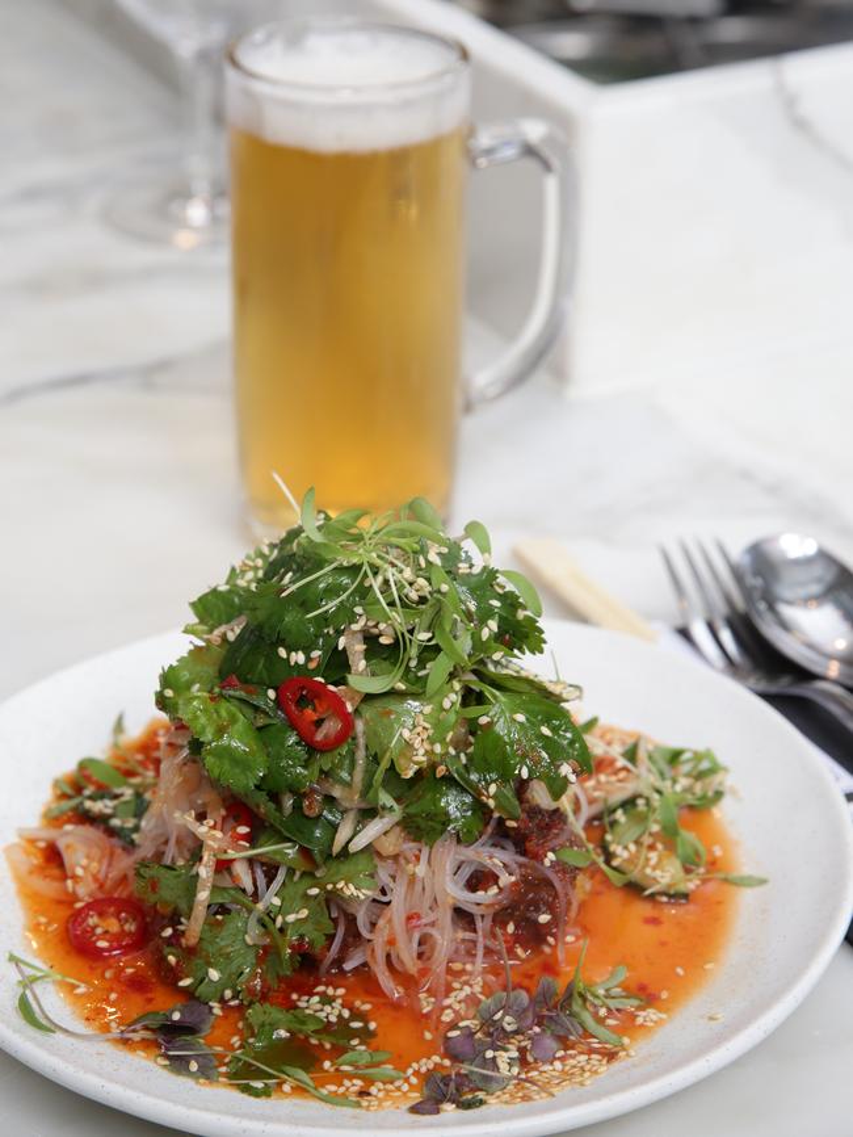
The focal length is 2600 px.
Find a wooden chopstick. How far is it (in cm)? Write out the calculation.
Pixel: (578, 587)
Opposite edges: (519, 541), (652, 640)
Apparent span = sqrt((652 - 519)^2 + (640 - 541)^2) = 166 px
Physical span ≈ 5.0 cm
Depth = focal length * physical span / apparent span = 2600 * 5.0 / 166 = 78.3 cm
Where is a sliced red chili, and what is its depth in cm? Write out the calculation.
Pixel: (108, 927)
Opposite edges: (68, 934), (145, 921)
Apparent span = sqrt((145 - 68)^2 + (934 - 921)^2) = 78 px
Physical span ≈ 1.9 cm
Depth = focal length * physical span / apparent span = 2600 * 1.9 / 78 = 63.3 cm
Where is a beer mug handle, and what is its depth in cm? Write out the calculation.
Pixel: (553, 247)
Opposite edges: (516, 386), (537, 118)
Apparent span = sqrt((537 - 516)^2 + (386 - 118)^2) = 269 px
Physical span ≈ 8.8 cm
Depth = focal length * physical span / apparent span = 2600 * 8.8 / 269 = 85.1 cm
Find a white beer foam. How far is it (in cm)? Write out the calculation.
Pixel: (345, 87)
Opposite edges: (227, 84), (469, 89)
Apparent span = sqrt((469 - 227)^2 + (89 - 84)^2) = 242 px
Physical span ≈ 7.2 cm
Depth = focal length * physical span / apparent span = 2600 * 7.2 / 242 = 77.4 cm
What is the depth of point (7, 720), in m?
0.688
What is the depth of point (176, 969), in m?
0.627
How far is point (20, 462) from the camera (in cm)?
88.9
